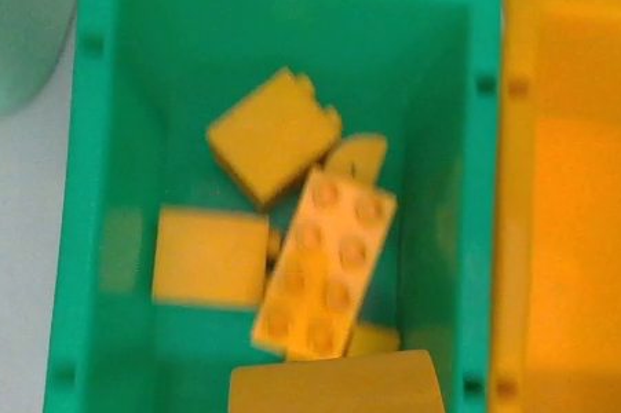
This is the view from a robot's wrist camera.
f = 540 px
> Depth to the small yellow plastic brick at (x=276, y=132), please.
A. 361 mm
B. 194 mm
B
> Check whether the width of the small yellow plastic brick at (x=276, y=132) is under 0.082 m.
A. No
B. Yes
B
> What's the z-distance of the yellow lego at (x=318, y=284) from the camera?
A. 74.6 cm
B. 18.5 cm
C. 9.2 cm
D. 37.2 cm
B
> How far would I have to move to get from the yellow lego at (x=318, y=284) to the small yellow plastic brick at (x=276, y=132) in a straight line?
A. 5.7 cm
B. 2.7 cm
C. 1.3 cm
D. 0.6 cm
A
